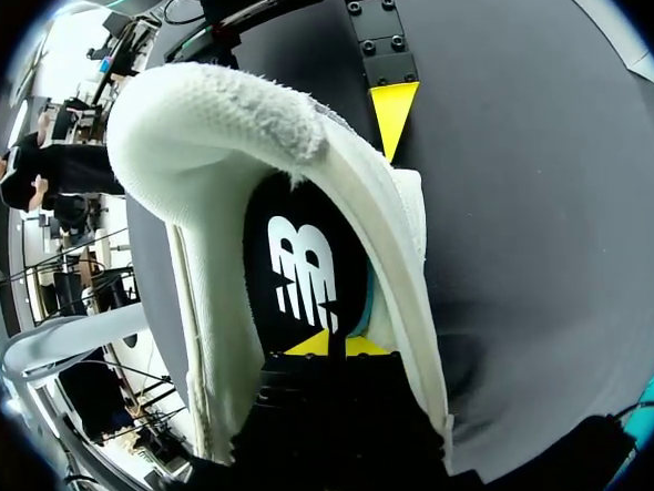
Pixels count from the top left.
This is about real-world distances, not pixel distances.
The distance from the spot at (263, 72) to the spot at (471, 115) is 15 cm.
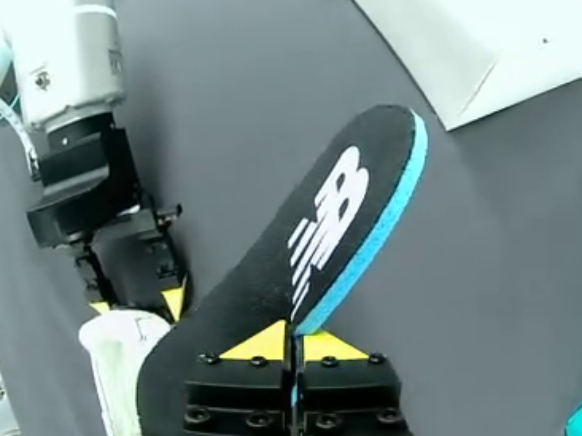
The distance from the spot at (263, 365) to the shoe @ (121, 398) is 23 cm.
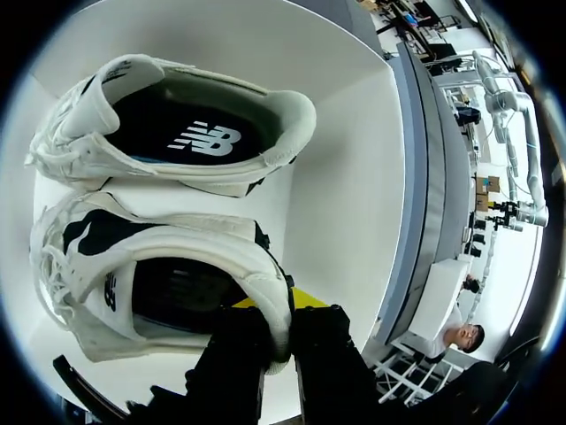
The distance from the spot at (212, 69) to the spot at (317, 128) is 12 cm.
